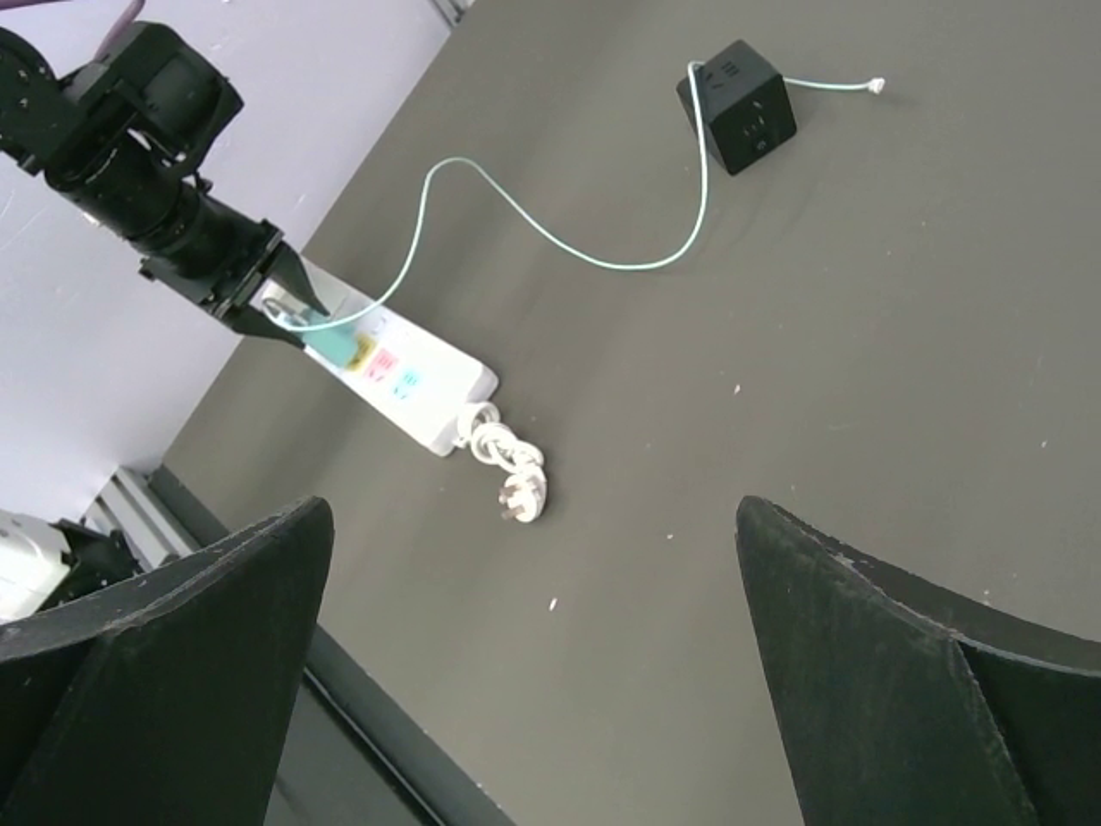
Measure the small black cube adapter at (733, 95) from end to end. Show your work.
True size ≈ 8.0 cm
Edge pixels: (710, 61), (771, 151)
Size in the image = √((771 - 710)² + (151 - 61)²) = 109 px
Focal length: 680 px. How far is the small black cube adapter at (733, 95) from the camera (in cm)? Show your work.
Distance = focal length × true size / size in the image = 680 × 8.0 / 109 = 49.9 cm
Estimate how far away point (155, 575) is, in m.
0.097
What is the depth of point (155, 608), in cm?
8.4
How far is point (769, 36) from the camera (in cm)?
57.0
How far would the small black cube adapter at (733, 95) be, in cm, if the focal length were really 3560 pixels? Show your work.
Distance = focal length × true size / size in the image = 3560 × 8.0 / 109 = 261.3 cm
